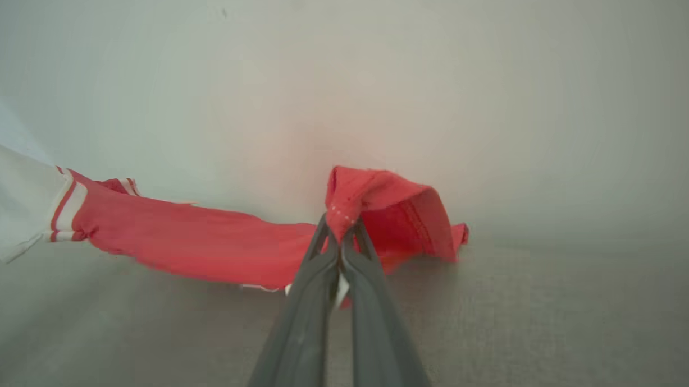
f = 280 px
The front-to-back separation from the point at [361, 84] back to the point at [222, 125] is 0.132 meters.
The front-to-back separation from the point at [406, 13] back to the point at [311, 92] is 0.093 meters.
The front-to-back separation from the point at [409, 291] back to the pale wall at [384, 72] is 0.113 meters.
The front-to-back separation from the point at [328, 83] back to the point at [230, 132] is 0.115 meters.
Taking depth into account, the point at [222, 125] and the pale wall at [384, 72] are 0.304 meters apart.
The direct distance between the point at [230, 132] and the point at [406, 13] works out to 0.338 meters.
